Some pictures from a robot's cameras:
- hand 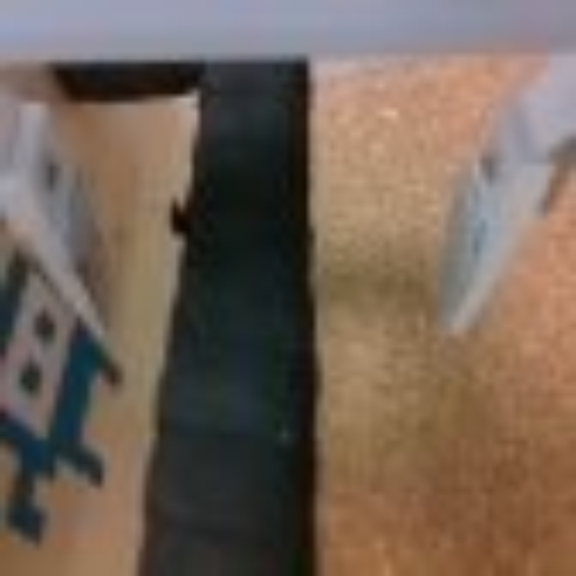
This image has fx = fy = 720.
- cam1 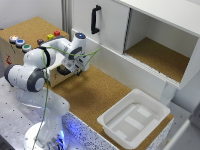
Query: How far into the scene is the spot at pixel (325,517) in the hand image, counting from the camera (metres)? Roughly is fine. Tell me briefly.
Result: Around 0.27 m.
